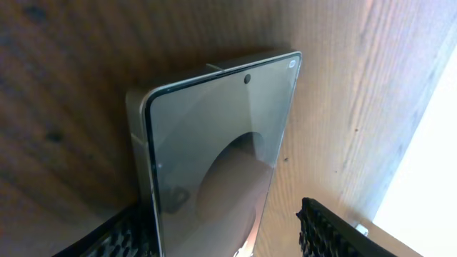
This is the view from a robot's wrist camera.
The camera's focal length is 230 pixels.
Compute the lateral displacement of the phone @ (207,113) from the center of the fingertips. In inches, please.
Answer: left: 0.3
